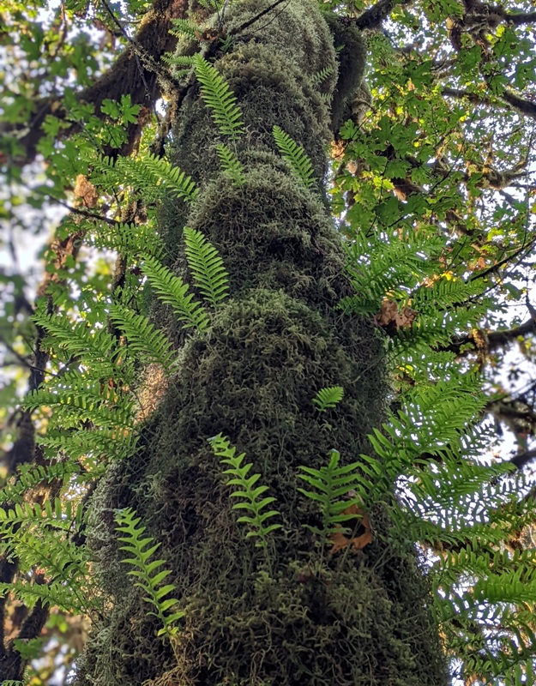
[request] Calculate the distance from the brown dead leaf at pixel (353,540) to the fern leaflet at pixel (147,571).
[reply] roughly 0.32 metres
[request] From the camera, how far is the brown dead leaf at pixel (353,540)?
[reply] roughly 1.25 metres
